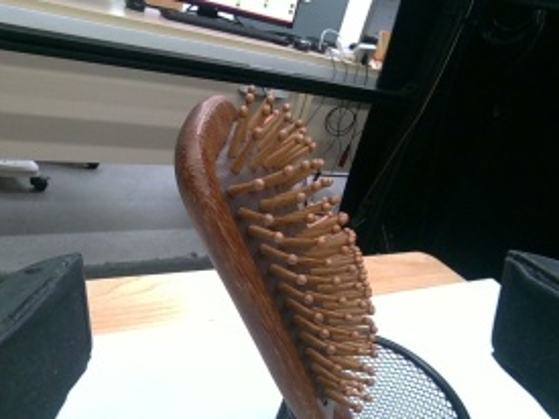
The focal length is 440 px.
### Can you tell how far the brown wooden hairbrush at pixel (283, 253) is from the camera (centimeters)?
Its depth is about 13.2 cm.

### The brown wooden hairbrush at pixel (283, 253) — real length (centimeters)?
11.8 cm, roughly.

